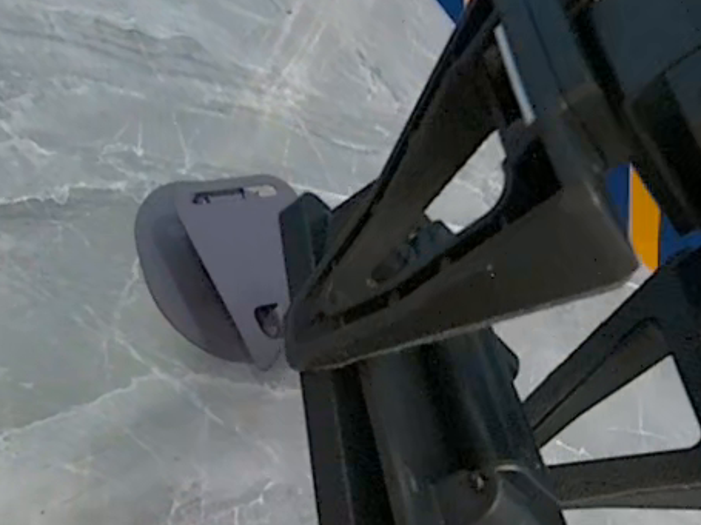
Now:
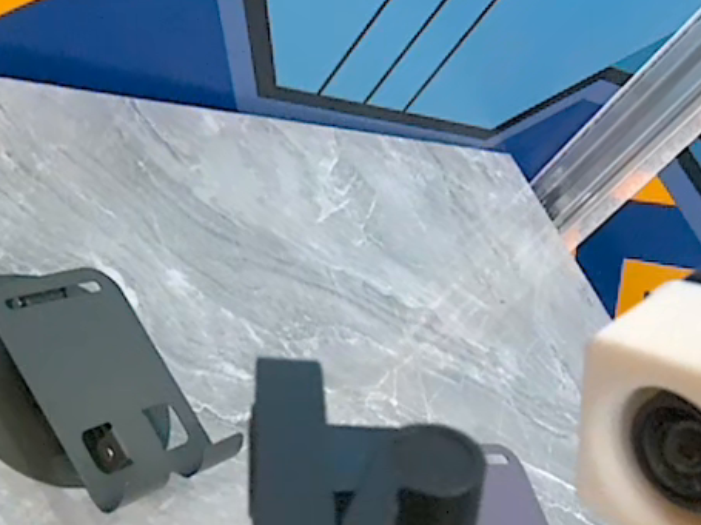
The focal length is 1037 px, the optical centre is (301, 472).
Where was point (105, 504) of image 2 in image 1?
out of view
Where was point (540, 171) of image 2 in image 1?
out of view
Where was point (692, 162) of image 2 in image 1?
out of view
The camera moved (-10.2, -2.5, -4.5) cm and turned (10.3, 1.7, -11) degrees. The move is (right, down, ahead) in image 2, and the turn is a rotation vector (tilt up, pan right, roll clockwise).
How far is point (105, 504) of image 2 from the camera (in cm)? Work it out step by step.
In image 1: out of view, so can't triangulate
Depth by eye ≈ 32.2 cm
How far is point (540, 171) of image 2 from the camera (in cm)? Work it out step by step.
In image 1: out of view, so can't triangulate
Depth by eye ≈ 71.8 cm
